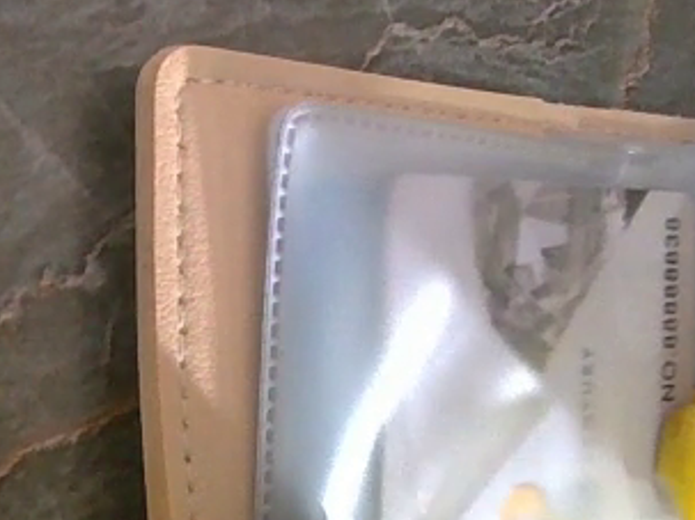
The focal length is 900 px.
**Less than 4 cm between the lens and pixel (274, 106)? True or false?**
False.

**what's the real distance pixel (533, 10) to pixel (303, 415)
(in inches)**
Approximately 2.6 in.

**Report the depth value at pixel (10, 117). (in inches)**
Approximately 3.3 in.

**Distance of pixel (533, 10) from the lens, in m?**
Approximately 0.125 m.

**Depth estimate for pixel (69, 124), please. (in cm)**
Approximately 8.8 cm.

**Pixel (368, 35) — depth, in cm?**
Approximately 11.0 cm.

